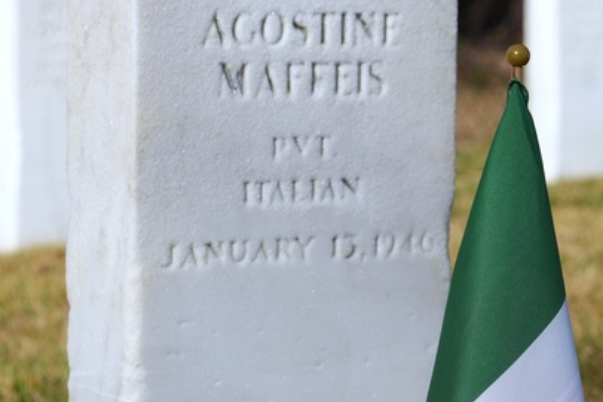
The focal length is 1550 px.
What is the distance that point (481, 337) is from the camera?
90.5 inches

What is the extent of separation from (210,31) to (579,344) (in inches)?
82.7

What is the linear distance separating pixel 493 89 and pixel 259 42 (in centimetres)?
983

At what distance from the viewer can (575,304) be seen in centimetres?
467

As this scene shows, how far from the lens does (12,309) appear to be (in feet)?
16.8

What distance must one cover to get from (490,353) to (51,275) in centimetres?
361

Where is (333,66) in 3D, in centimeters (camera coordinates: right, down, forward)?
(5, -22, 253)

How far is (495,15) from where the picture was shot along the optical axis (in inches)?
542

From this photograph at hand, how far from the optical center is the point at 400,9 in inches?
102

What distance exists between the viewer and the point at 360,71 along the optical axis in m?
2.55

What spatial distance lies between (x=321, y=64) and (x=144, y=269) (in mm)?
446

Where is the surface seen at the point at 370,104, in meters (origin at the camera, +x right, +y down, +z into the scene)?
(0.11, -0.16, 2.57)

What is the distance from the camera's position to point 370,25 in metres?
2.56

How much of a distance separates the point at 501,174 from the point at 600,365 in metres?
1.87

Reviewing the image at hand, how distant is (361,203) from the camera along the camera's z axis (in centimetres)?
258

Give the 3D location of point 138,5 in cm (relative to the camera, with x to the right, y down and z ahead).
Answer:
(-25, -30, 234)

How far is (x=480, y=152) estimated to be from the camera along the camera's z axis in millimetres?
8915
